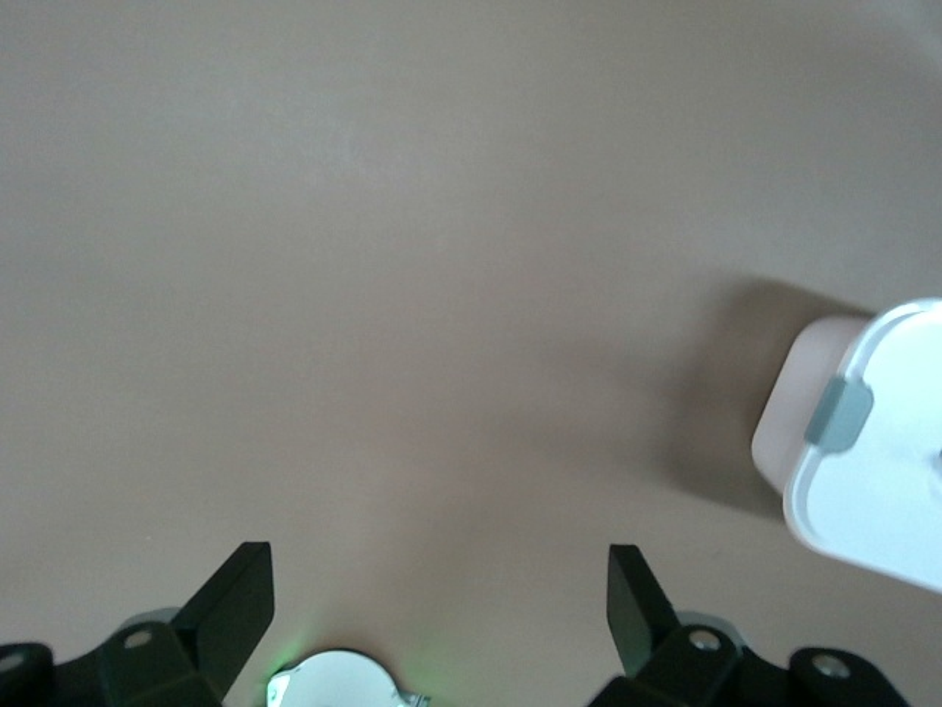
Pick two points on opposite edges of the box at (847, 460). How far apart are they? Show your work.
Real size ≈ 22.7 cm
Edges: (847, 318), (847, 561)
Size in the image = 561 - 318 = 243 px
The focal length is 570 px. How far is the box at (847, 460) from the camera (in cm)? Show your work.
Distance = focal length × real size / size in the image = 570 × 22.7 / 243 = 53.2 cm
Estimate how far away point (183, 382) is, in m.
0.65
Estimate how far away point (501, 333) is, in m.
0.63
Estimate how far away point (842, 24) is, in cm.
56.2
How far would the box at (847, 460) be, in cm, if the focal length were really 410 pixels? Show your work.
Distance = focal length × real size / size in the image = 410 × 22.7 / 243 = 38.3 cm
